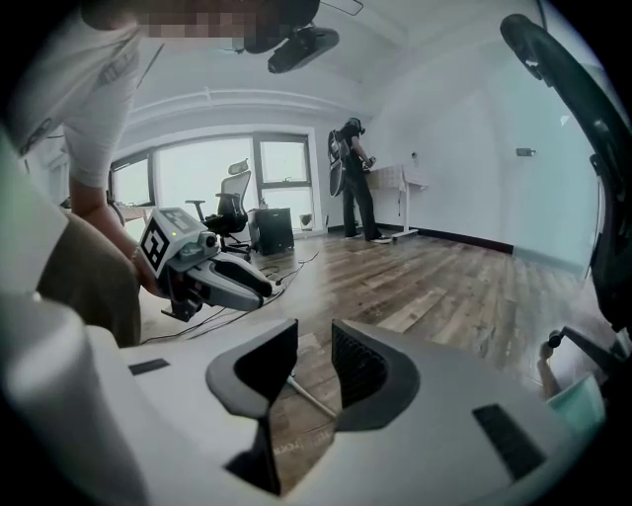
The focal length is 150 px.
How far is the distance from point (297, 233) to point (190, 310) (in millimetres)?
2250

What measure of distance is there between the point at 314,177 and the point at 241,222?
5.001ft

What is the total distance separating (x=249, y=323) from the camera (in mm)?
606

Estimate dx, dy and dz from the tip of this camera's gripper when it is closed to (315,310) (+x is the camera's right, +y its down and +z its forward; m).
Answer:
(0.007, 0.249, 0.574)

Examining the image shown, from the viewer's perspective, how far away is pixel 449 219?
4.889ft

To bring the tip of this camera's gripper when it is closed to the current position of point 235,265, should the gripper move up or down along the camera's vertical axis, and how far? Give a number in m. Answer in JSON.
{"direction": "up", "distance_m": 0.025}

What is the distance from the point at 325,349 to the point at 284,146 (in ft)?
9.28

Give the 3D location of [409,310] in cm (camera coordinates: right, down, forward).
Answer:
(43.4, 29.1, 59.0)

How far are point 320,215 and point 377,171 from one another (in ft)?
3.90

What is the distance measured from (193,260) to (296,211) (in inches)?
99.92

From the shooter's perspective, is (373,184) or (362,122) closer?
(373,184)

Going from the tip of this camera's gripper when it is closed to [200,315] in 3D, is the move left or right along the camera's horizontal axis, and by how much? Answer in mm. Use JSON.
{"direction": "left", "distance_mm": 607}

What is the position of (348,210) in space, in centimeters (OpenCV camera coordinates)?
(45.5, -53.2, 201.2)

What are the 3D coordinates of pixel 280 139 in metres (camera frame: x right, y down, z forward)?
(-0.589, -1.845, 2.167)

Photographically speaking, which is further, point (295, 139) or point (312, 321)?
point (295, 139)

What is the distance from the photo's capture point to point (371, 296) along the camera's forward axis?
73.9cm

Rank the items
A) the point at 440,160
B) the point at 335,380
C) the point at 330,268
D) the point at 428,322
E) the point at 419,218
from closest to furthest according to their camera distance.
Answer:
the point at 335,380
the point at 428,322
the point at 330,268
the point at 440,160
the point at 419,218

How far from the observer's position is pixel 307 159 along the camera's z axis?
2447 millimetres

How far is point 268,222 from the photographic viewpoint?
62.35 inches

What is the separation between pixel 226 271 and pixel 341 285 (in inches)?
30.00

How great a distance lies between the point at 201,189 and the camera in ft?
6.34

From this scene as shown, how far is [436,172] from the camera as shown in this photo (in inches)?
57.75

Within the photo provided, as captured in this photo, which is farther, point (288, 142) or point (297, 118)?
point (288, 142)

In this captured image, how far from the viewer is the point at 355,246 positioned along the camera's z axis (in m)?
1.67

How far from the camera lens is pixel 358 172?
1684mm

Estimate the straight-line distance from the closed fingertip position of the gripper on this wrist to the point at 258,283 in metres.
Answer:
0.14

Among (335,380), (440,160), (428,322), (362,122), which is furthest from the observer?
(362,122)
